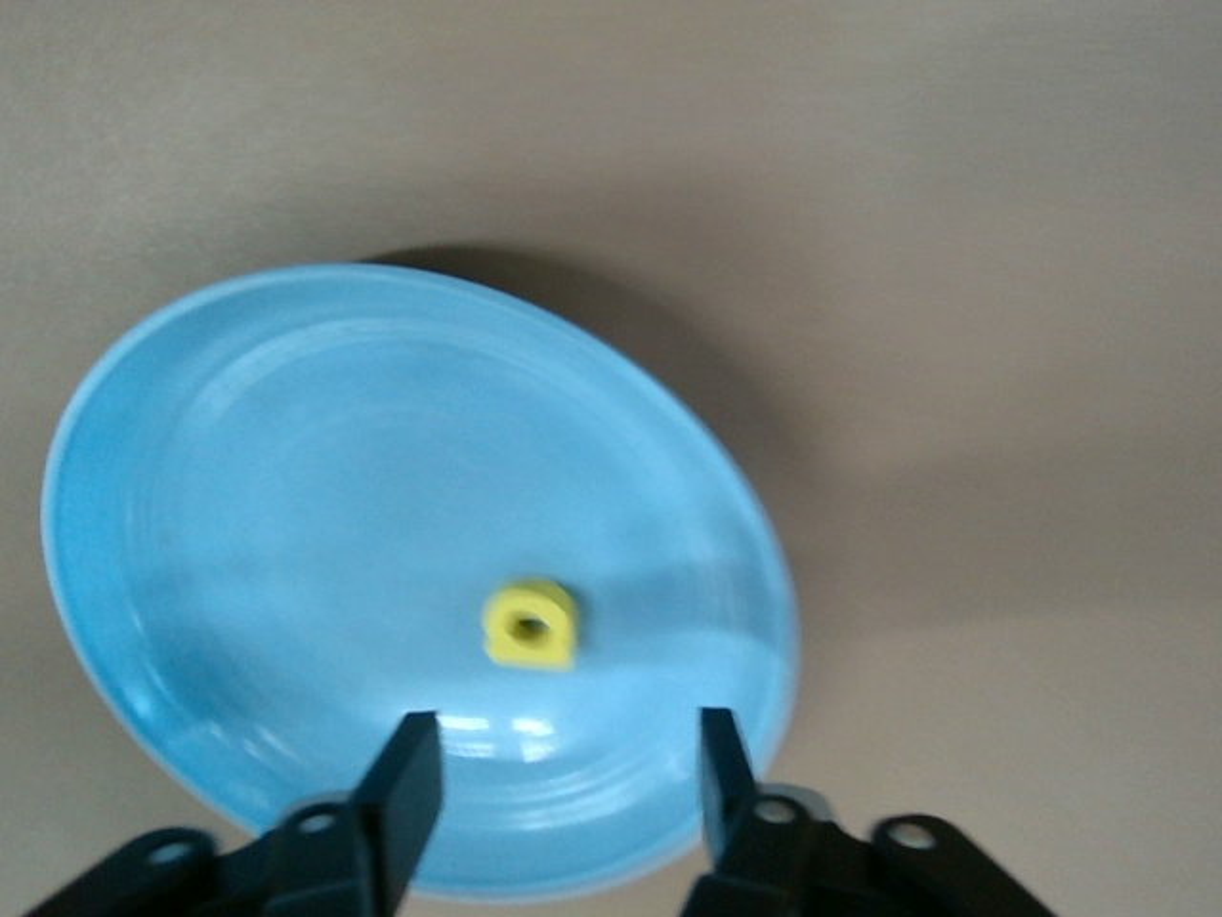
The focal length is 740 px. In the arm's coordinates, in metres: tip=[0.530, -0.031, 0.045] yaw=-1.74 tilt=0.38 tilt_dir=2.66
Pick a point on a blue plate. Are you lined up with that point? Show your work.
Blue plate: pixel (308, 467)
Going straight down, the gripper lands at: (600, 613)
Gap right in the image ≈ -0.078 m
Gap up in the image ≈ 0.042 m
Image right, in the arm's axes = (cos(yaw), sin(yaw)) = (cos(-1.74), sin(-1.74)) = (-0.168, -0.986)
Image up, in the arm's axes = (-sin(yaw), cos(yaw)) = (0.986, -0.168)
Move = gap right × image right + gap up × image up = -0.078 × (-0.168, -0.986) + 0.042 × (0.986, -0.168) = (0.055, 0.070) m
New position = tip + move = (0.530, -0.031) + (0.055, 0.070) = (0.585, 0.039) m
Distance to move = √(0.055² + 0.070²) = 0.089 m
Lined up (within 0.02 m)? 0.089 ≥ 0.02, so no
